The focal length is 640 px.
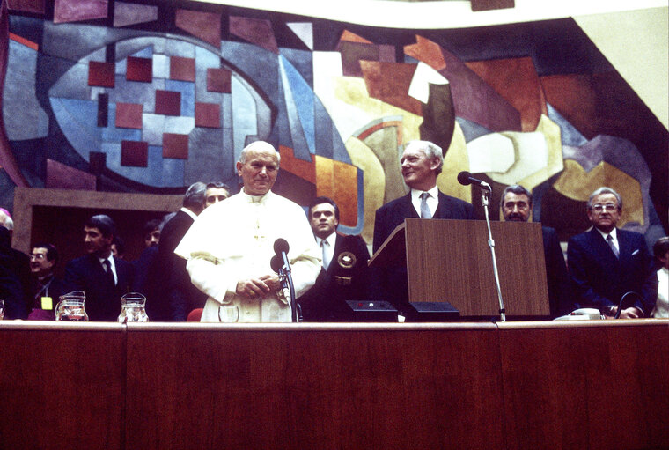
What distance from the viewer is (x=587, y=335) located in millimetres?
2041

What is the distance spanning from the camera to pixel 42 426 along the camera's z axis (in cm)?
155

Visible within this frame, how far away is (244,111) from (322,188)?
3.64 feet

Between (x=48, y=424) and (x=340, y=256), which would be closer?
(x=48, y=424)

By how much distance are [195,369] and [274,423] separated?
10.0 inches

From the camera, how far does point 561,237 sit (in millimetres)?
6641

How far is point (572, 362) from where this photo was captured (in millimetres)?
2000

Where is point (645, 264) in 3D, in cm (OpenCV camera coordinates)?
(204, 26, 417)

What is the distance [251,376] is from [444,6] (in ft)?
20.9

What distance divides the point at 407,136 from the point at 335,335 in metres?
5.16

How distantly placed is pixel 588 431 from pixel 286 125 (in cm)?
500

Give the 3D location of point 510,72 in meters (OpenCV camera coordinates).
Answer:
(1.95, -1.69, 7.10)

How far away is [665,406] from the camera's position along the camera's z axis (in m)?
2.07

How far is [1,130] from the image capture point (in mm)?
5578

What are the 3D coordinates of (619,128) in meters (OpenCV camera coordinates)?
(3.09, -1.05, 6.93)

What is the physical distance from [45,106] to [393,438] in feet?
16.9

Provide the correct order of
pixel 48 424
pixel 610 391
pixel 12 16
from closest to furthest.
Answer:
pixel 48 424 < pixel 610 391 < pixel 12 16

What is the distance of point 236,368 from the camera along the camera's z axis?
5.65ft

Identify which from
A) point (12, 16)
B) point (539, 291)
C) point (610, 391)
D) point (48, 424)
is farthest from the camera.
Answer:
point (12, 16)

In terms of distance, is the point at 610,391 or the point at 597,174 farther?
the point at 597,174

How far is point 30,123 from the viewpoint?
5695mm

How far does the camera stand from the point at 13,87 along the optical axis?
18.7 feet
